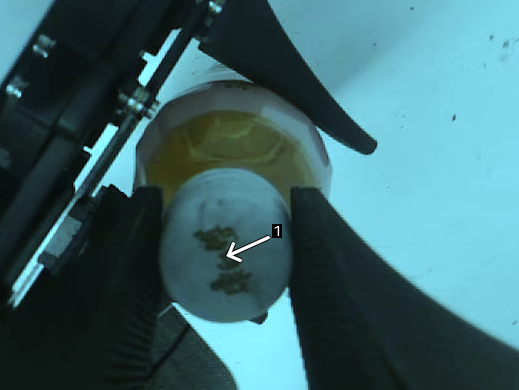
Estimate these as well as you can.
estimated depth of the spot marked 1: 10.3 cm
